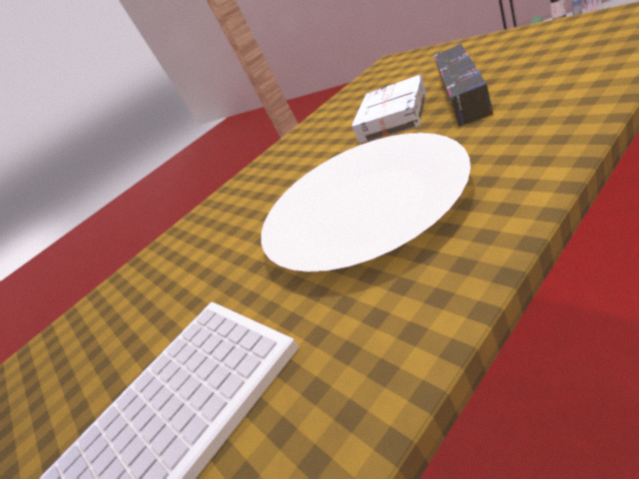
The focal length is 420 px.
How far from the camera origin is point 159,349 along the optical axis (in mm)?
423

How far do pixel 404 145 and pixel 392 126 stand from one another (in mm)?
84

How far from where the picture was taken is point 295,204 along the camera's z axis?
50.8 cm

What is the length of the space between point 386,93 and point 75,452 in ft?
1.867

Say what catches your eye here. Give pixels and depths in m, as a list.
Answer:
- box (463, 86): 0.494 m
- plate (365, 202): 0.460 m

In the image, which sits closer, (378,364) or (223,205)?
(378,364)

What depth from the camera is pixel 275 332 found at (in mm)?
344

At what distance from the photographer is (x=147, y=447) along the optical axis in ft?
1.009

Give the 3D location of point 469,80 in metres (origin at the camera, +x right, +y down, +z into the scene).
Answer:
(0.181, -0.192, 0.500)

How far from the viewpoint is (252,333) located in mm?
351

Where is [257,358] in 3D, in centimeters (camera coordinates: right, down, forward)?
(-4.9, 9.3, 32.5)

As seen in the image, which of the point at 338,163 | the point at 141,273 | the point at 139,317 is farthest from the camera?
the point at 141,273

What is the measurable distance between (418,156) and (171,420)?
359 mm

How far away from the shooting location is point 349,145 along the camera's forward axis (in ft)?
2.004

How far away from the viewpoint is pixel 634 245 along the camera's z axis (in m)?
1.289

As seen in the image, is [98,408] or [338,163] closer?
[98,408]

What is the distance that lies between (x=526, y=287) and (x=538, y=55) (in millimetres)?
416

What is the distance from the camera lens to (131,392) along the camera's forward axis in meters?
0.361
